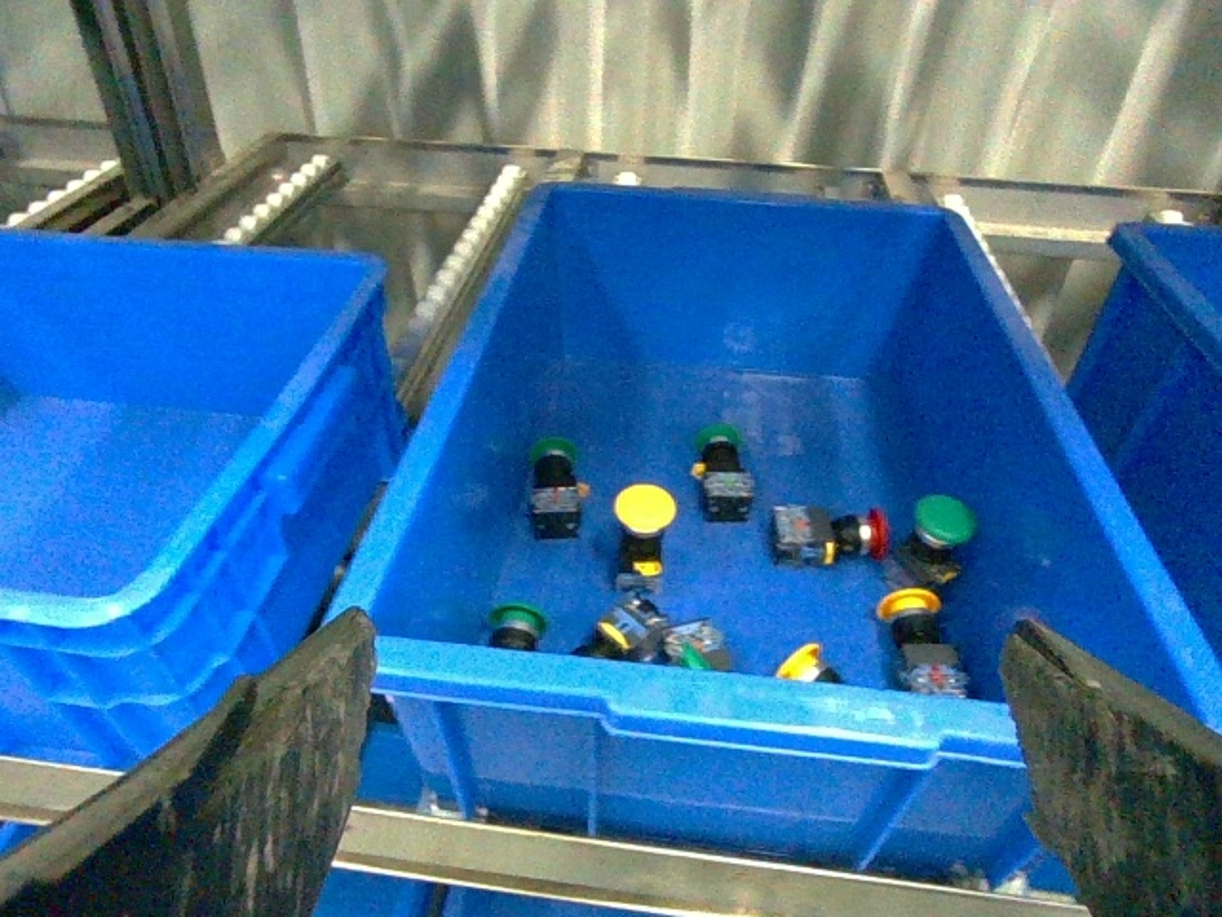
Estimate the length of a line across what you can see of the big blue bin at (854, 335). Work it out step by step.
Physical span: about 35.8 cm
Edges: (397, 476), (1166, 572)
Span in the image = sqrt((1166 - 397)^2 + (572 - 476)^2) = 775 px
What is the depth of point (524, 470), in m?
0.597
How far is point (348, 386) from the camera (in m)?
0.474
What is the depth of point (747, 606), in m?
0.528
